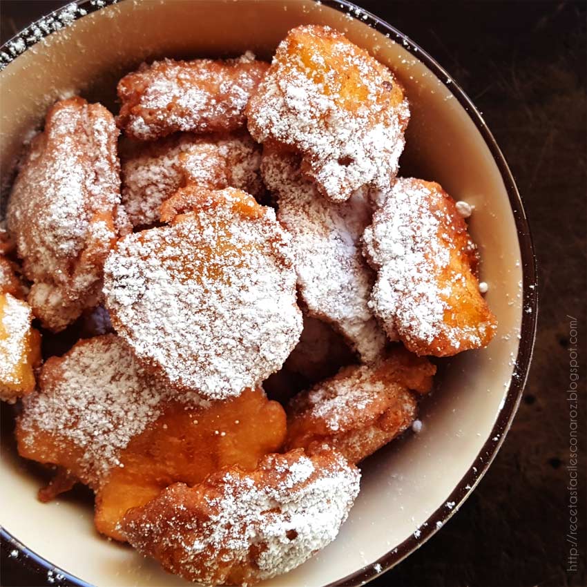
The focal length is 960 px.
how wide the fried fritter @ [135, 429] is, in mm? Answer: ~52 mm
